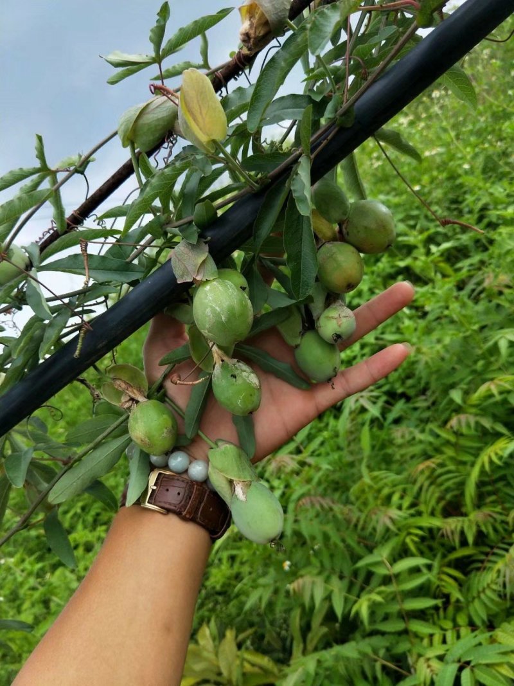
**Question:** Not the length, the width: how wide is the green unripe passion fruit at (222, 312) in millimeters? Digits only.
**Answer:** 36

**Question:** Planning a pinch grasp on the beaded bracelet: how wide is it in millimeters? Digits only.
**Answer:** 13

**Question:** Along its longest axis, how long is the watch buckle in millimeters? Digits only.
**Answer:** 26

